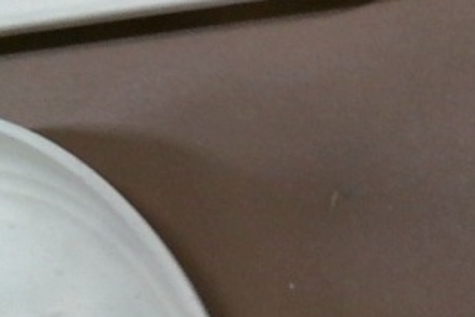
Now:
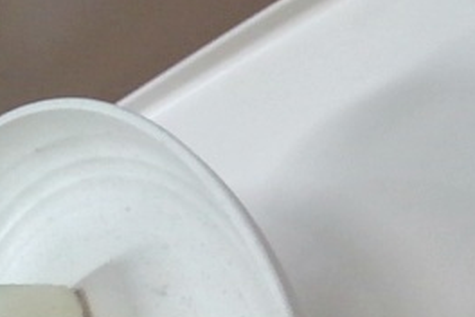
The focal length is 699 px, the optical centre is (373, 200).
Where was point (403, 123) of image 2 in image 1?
out of view
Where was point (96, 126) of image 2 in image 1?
out of view
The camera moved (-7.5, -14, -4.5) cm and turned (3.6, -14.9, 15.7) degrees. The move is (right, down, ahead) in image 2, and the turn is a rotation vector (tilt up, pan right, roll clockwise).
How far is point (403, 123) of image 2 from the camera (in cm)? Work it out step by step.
In image 1: out of view, so can't triangulate
Depth by eye ≈ 28.4 cm
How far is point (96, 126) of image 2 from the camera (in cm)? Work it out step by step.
In image 1: out of view, so can't triangulate
Depth by eye ≈ 18.7 cm
